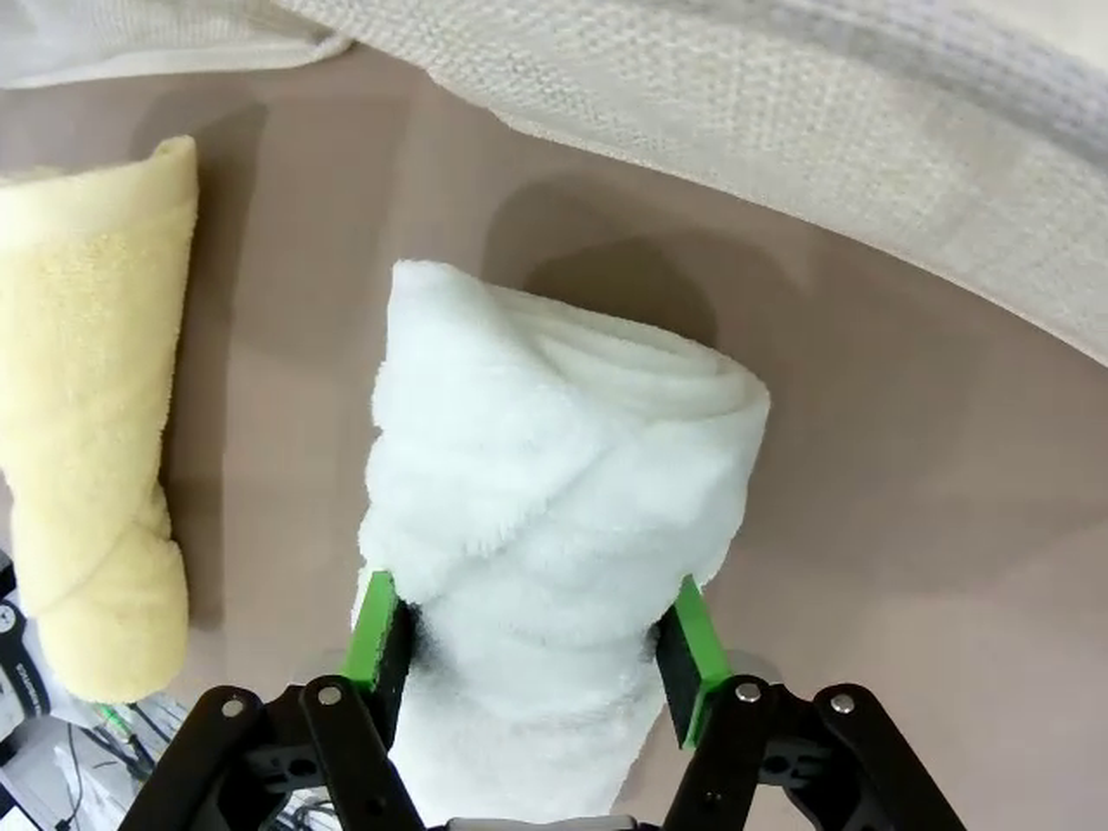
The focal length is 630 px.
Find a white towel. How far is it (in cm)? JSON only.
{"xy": [563, 454], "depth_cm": 10.8}
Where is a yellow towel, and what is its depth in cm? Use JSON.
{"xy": [94, 243], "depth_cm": 14.1}
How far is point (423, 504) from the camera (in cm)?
11.9
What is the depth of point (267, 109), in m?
0.169
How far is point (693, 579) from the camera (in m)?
0.134
